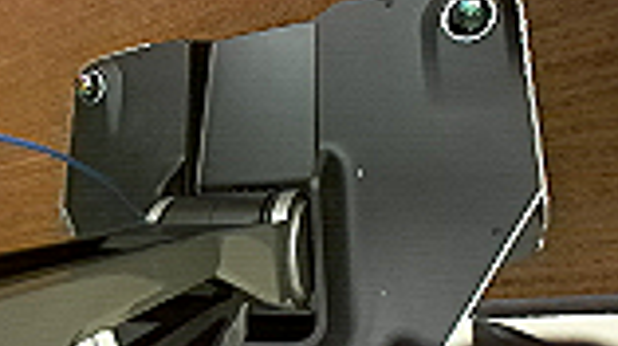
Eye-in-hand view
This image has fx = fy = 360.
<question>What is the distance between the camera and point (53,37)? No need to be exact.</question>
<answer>The depth is 880mm.</answer>
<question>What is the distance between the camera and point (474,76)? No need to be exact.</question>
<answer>The depth is 394mm.</answer>
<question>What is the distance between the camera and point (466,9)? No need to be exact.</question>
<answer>The depth is 389mm.</answer>
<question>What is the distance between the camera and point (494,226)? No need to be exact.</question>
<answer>The depth is 375mm.</answer>
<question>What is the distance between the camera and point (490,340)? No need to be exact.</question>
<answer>The depth is 98mm.</answer>
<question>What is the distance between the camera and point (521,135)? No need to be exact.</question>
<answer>The depth is 375mm.</answer>
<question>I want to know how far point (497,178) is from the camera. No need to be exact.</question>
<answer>Its depth is about 378mm.</answer>
